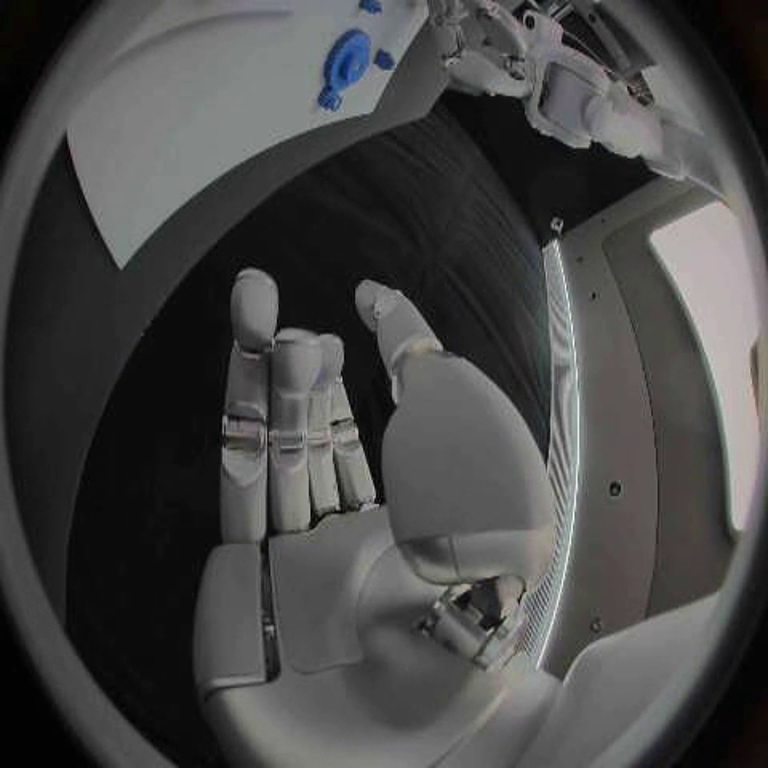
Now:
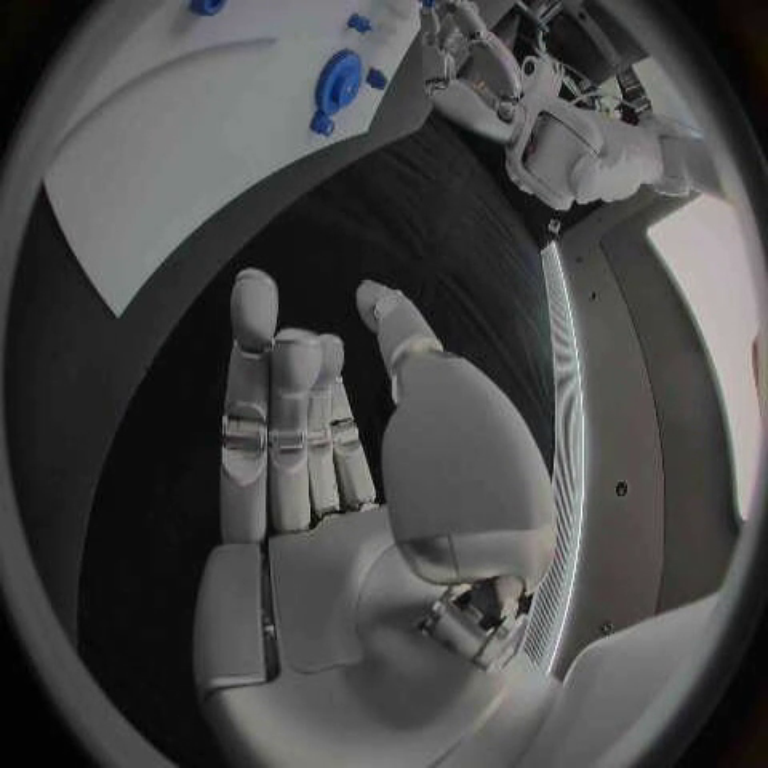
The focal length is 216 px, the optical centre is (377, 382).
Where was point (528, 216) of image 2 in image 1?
[530, 215]
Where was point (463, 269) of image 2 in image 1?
[464, 261]
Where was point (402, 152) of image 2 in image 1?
[405, 140]
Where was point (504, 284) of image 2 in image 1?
[505, 278]
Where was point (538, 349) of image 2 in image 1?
[537, 347]
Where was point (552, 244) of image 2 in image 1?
[554, 242]
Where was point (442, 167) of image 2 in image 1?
[447, 158]
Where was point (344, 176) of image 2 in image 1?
[348, 161]
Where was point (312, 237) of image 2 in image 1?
[314, 219]
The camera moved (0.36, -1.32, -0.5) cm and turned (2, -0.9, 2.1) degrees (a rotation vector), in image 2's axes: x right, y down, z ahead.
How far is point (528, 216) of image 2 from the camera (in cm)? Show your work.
Same point in image 1: (530, 215)
Lens distortion: too large to triangulate
Depth by eye: about 202.3 cm
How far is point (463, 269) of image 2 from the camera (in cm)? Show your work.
Same point in image 1: (464, 261)
Lens distortion: too large to triangulate
Depth by eye: about 101.3 cm
